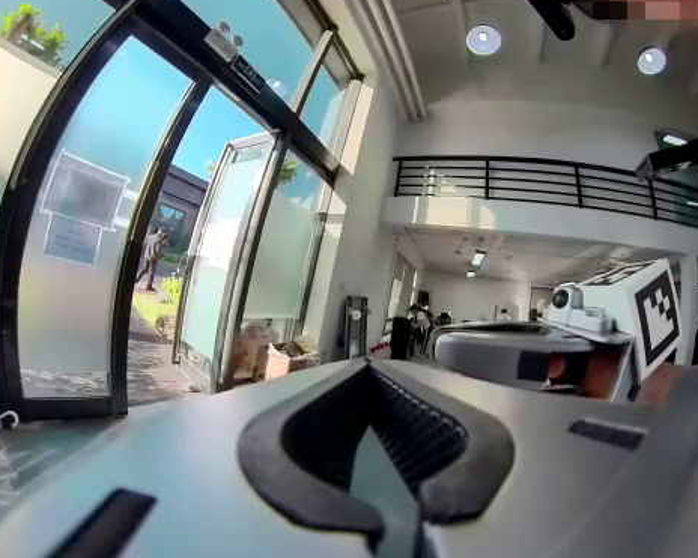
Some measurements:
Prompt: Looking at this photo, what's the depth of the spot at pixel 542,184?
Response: It's roughly 2.35 m from the lens.

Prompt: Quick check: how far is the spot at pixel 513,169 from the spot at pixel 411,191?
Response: Looks like 1.55 m.

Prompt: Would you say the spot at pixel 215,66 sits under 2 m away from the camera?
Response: Yes.

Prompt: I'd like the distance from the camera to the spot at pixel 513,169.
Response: Somewhere near 2.51 m.

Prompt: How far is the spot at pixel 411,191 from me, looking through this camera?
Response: I'd estimate 3.21 m.

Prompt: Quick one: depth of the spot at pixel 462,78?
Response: Maybe 2.67 m.

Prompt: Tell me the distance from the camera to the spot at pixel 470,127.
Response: Somewhere near 2.78 m.

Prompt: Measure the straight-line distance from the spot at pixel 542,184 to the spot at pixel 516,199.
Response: Approximately 0.46 m.

